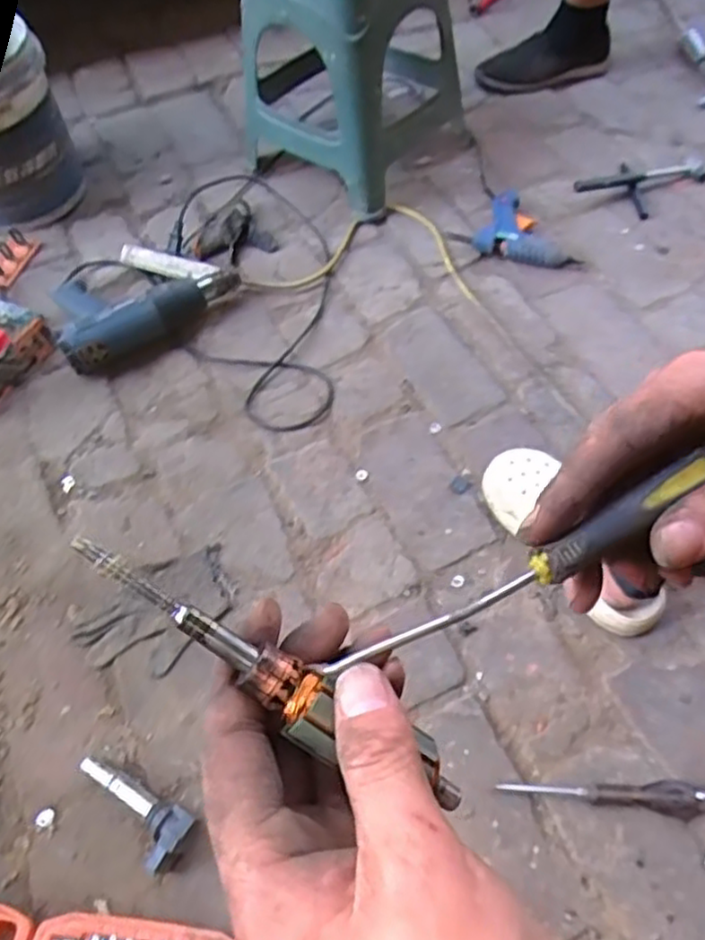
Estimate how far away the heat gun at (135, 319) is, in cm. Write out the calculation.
Edges: (56, 291), (236, 282)
True span ≈ 27.8 cm
Span in the image = √((236 - 56)² + (291 - 282)²) = 180 px
Focal length ≈ 710 px
Depth = focal length × true span / span in the image = 710 × 27.8 / 180 = 109.7 cm
